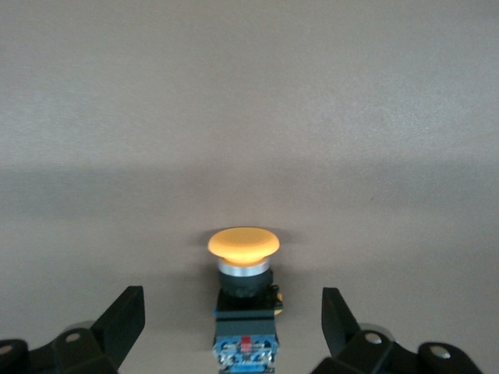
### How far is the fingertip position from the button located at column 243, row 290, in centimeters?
1

